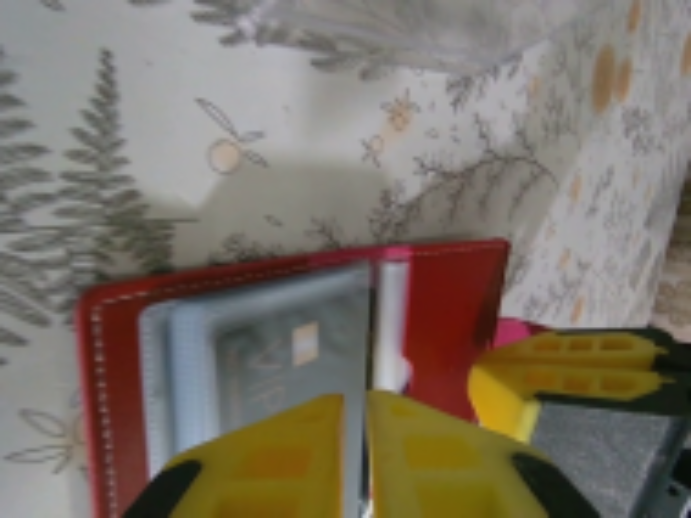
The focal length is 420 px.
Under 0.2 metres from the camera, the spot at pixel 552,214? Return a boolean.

false

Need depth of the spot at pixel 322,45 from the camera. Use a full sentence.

In camera coordinates, the spot at pixel 322,45 has a depth of 0.111 metres.

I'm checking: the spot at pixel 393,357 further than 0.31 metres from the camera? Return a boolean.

false

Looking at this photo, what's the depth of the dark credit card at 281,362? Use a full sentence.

The estimated depth of the dark credit card at 281,362 from the camera is 0.108 metres.

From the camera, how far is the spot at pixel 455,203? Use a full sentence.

From the viewpoint of this photo, the spot at pixel 455,203 is 0.172 metres away.

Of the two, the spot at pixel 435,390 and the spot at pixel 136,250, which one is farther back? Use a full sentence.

Comparing how far the spot at pixel 435,390 and the spot at pixel 136,250 are from the camera, the farther is the spot at pixel 435,390.

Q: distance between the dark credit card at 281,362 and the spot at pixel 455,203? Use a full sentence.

Going straight from the dark credit card at 281,362 to the spot at pixel 455,203 covers 0.101 metres.

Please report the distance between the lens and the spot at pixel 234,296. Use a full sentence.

The distance between the lens and the spot at pixel 234,296 is 0.100 metres.

